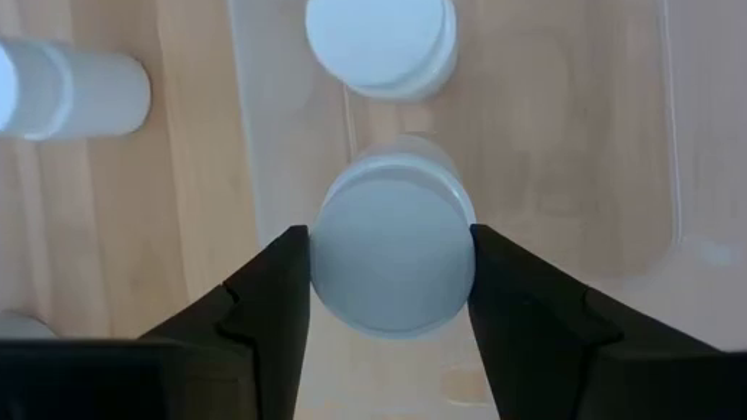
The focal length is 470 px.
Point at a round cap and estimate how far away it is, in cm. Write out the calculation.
Location: (392, 254)
Endpoints: (392, 172), (392, 337)
Apparent size = 337 − 172 = 165 px
Physical size ≈ 3.4 cm
Depth = focal length × physical size ÷ apparent size = 470 × 3.4 ÷ 165 = 9.7 cm
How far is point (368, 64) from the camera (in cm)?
12.7
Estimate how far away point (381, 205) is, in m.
0.095
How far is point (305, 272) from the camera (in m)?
0.091
